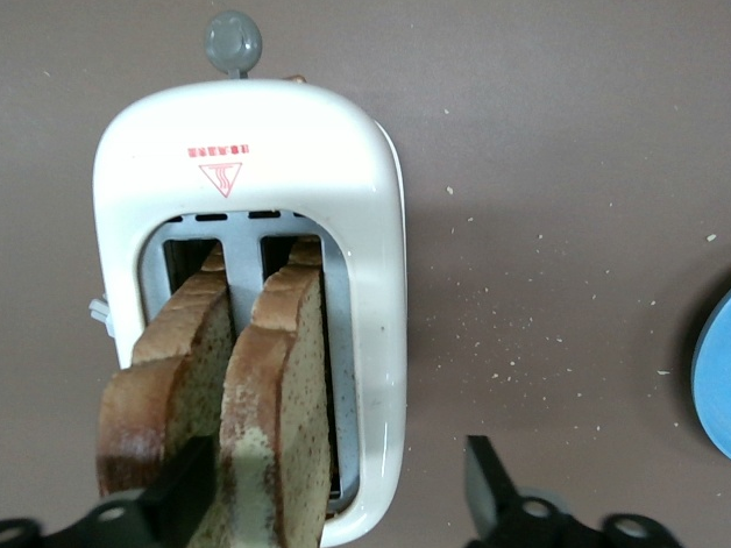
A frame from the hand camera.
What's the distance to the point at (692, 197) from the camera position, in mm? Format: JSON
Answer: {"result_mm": 322}
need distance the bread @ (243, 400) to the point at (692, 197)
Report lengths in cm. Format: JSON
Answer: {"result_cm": 34.6}
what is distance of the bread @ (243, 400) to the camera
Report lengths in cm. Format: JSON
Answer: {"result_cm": 12.7}
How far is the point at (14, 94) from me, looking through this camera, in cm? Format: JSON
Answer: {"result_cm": 33.1}
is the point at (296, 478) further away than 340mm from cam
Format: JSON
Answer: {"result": false}
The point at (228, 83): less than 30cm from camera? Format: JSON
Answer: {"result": true}
